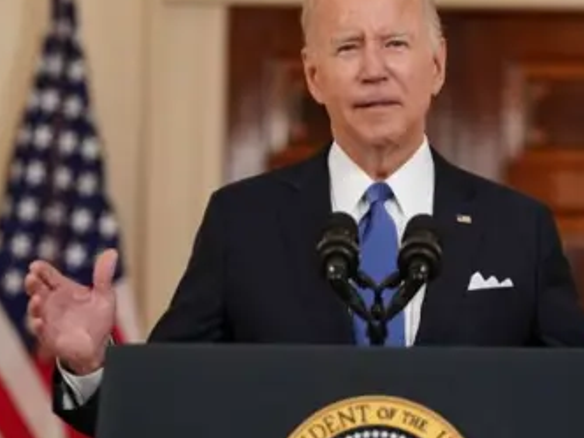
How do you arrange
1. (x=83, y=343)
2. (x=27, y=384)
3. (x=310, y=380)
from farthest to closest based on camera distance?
1. (x=27, y=384)
2. (x=83, y=343)
3. (x=310, y=380)

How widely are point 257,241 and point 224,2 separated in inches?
234

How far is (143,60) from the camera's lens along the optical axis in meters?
10.5

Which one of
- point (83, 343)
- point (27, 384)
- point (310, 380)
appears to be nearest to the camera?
point (310, 380)

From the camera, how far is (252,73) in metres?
10.8

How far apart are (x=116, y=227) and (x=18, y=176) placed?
33 cm

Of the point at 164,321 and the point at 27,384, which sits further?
the point at 27,384

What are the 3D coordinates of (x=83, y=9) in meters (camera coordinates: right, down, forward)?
(-0.66, -0.66, 10.46)

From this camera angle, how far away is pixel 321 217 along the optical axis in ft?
15.6

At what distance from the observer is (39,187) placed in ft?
32.4

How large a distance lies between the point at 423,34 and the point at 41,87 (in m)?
5.24

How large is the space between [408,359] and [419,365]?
1 centimetres

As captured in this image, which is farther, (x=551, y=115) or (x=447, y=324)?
(x=551, y=115)

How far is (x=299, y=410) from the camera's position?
356cm

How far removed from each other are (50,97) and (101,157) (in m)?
0.24

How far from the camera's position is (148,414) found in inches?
144

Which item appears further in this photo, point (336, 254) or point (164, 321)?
point (164, 321)

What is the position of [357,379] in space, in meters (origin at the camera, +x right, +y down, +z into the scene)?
(0.07, 0.17, 3.55)

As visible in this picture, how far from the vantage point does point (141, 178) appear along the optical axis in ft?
34.6

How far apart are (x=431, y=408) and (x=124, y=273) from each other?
6308 millimetres

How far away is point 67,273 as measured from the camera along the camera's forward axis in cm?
979

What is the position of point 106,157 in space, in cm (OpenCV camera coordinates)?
(-59, -19, 1047)

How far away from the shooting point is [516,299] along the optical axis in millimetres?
4610
